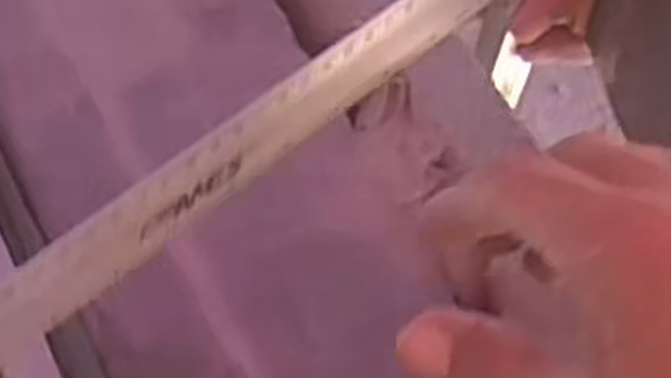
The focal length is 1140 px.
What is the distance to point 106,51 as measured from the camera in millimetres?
509

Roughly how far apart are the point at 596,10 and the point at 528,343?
0.659 feet

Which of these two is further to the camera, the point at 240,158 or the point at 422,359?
the point at 240,158

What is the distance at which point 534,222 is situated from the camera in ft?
1.041

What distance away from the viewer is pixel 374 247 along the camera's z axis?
0.464m

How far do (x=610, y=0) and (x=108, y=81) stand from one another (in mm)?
212

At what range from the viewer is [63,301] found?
13.63 inches

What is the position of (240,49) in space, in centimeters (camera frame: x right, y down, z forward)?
(-4.3, -6.3, 51.6)

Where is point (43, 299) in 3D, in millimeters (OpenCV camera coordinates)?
(-88, 33, 336)

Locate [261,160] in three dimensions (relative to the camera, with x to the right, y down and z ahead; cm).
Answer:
(-2.5, -1.0, 38.4)

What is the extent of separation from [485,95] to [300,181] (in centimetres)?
8.6

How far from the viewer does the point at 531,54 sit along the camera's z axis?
49.8 centimetres

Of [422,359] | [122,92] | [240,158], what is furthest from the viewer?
[122,92]

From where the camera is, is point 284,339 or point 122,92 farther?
point 122,92

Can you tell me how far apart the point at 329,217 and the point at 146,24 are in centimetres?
13.1

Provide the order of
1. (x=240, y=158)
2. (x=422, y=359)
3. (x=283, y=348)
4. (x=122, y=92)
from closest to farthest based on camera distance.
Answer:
1. (x=422, y=359)
2. (x=240, y=158)
3. (x=283, y=348)
4. (x=122, y=92)

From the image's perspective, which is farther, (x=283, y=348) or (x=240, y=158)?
(x=283, y=348)

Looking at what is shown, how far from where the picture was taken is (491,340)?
0.328m

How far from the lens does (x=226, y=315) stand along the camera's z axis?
1.473 ft

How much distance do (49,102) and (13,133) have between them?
0.85 inches

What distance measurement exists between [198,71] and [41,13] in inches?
3.13

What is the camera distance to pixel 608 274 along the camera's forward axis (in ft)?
0.981

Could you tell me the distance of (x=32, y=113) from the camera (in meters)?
0.491
